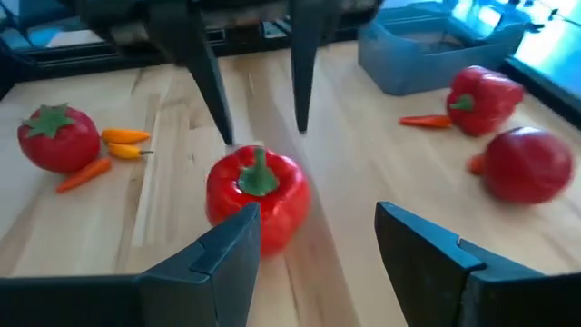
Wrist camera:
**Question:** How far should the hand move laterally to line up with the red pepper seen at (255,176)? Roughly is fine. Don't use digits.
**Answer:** Thirty-nine millimetres to the left.

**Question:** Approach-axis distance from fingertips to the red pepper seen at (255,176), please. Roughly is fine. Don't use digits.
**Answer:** Ninety-seven millimetres.

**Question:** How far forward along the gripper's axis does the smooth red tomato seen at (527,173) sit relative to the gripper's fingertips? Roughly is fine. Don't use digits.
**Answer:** One hundred thirty-two millimetres.

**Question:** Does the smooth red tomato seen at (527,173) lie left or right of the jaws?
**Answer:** Right.

